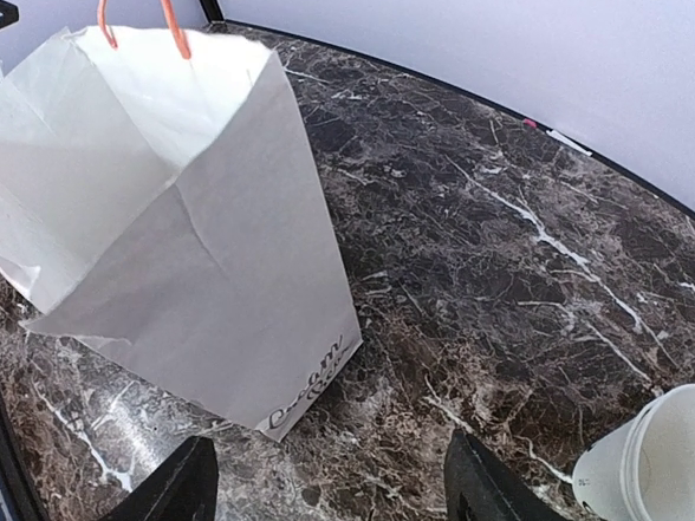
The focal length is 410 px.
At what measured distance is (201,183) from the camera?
4.41 inches

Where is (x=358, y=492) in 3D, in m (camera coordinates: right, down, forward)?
(0.010, 0.178, 0.277)

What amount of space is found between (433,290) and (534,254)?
0.352ft

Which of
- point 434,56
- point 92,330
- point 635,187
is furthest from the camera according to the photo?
point 434,56

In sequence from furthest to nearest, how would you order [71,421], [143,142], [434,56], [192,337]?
[434,56] → [71,421] → [143,142] → [192,337]

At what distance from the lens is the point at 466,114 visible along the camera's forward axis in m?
0.477

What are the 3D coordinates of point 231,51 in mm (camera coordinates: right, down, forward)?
(-42, -76, 130)

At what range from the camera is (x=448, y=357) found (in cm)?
32.5

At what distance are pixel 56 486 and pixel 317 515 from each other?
276 millimetres

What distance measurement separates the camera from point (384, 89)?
526 mm

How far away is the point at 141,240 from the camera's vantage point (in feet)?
0.337

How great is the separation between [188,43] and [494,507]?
0.601ft

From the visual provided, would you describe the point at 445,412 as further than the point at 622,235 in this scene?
No

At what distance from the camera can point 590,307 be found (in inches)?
12.75

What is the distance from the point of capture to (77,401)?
34.4 cm

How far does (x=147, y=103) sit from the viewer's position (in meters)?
0.219

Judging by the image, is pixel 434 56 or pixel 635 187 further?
pixel 434 56

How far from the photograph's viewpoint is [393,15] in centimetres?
51.4

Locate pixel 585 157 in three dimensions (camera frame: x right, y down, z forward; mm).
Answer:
(284, -120, 415)

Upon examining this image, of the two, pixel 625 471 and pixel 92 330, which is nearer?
pixel 92 330

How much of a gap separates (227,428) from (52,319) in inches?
10.43

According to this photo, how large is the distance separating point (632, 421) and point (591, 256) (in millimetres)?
205

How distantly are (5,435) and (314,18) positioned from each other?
0.781m
